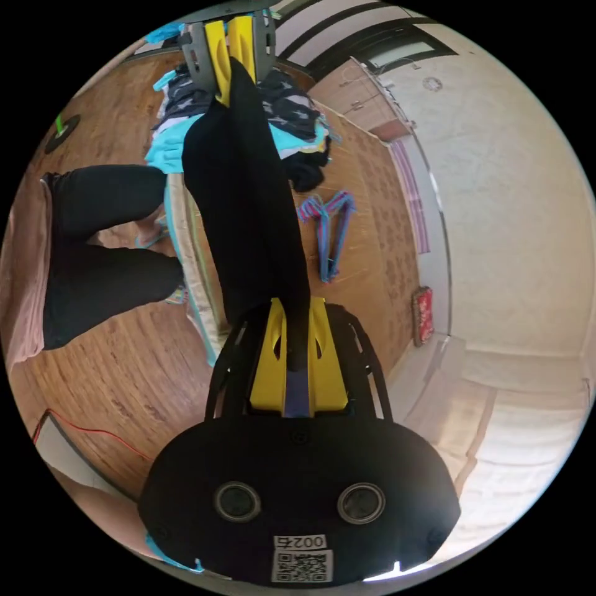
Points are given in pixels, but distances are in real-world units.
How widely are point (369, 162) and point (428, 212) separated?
946mm

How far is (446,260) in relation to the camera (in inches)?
58.66

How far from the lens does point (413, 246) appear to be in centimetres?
163.9

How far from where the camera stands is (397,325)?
4.353 feet

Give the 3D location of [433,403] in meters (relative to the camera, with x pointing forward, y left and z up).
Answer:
(1.016, -1.073, -0.821)

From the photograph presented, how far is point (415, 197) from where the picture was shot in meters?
1.485

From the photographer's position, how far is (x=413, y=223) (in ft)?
5.290

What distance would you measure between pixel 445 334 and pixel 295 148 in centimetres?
236.7

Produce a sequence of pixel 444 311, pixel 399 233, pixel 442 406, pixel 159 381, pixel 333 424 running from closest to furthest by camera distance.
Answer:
pixel 333 424 < pixel 159 381 < pixel 442 406 < pixel 399 233 < pixel 444 311

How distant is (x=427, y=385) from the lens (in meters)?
1.194

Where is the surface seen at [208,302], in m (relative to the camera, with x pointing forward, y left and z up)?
(0.454, 0.259, -0.002)

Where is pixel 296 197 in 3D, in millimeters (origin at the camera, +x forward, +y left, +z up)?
(627, 15, 412)

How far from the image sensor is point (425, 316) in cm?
159.1

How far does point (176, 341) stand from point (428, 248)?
7.963 feet

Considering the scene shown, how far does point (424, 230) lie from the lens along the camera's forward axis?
1.557m

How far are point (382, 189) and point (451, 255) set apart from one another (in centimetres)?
108.9

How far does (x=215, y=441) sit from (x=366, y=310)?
1.044 m

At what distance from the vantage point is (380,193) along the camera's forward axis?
114.9 cm

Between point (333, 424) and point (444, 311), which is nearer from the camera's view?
point (333, 424)

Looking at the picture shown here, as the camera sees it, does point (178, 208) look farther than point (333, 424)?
Yes

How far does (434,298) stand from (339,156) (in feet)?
5.914

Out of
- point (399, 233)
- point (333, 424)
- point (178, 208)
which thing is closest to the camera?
point (333, 424)

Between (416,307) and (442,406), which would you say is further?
(416,307)
